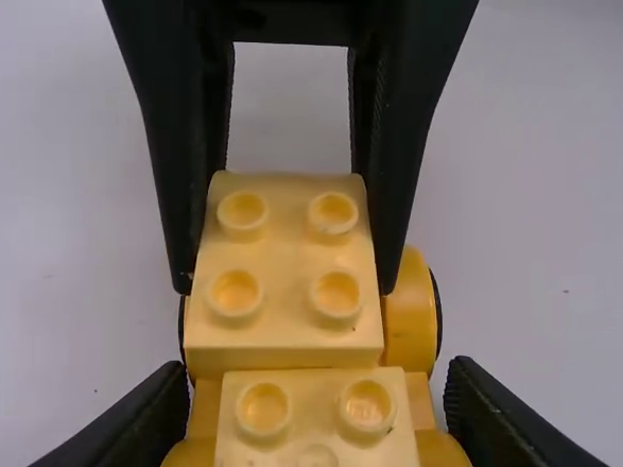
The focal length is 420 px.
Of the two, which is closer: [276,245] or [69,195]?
[276,245]

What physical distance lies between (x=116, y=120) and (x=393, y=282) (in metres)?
0.155

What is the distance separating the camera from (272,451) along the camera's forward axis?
0.208ft

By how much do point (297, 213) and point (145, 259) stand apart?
2.98 inches

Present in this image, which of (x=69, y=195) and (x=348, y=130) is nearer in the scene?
(x=69, y=195)

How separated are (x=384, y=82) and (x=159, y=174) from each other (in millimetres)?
42

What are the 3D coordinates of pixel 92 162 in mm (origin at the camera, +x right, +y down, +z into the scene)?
(-87, -28, 166)

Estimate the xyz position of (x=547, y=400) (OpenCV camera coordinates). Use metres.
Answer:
(0.062, 0.044, 0.108)

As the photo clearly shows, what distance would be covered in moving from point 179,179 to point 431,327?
59 millimetres

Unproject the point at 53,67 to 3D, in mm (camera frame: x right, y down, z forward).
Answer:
(-133, -86, 213)

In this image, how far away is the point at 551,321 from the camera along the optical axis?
123mm

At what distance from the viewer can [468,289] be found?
130 mm

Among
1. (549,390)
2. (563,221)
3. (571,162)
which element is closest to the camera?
(549,390)

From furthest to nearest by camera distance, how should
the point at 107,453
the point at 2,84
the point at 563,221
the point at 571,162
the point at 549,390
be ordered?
1. the point at 2,84
2. the point at 571,162
3. the point at 563,221
4. the point at 549,390
5. the point at 107,453

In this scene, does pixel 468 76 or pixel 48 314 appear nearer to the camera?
pixel 48 314

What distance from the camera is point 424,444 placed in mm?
71

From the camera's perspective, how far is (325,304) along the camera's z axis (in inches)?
2.85

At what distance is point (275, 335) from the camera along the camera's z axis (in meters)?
0.071

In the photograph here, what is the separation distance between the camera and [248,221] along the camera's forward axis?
0.266 ft

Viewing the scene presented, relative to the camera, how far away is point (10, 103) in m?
0.192

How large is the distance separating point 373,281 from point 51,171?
14.6 centimetres

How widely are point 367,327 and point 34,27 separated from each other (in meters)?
0.278

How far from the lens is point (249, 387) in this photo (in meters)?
0.067
